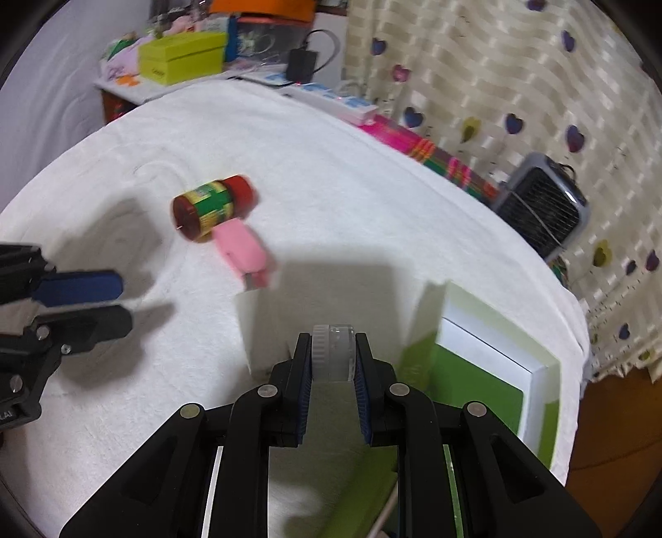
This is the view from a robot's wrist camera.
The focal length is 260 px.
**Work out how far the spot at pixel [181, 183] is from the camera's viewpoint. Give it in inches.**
Around 7.0 in

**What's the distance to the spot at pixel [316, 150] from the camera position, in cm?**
Around 24.0 cm

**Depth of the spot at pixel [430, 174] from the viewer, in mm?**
Around 271 mm

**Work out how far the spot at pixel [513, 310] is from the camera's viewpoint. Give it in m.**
Around 0.198 m

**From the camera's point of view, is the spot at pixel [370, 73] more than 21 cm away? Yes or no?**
Yes

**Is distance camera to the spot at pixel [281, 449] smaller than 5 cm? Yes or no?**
No

